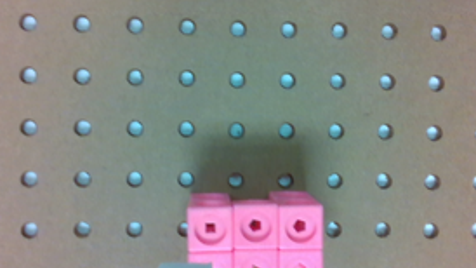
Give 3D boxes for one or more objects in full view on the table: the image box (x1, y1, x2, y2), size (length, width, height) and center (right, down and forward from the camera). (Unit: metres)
- pink plastic block: [188, 193, 233, 252]; [0.021, 0.019, 0.040]; [-0.013, 0.039, 0.249] m
- pink plastic block: [269, 191, 323, 251]; [0.021, 0.019, 0.040]; [0.026, 0.038, 0.251] m

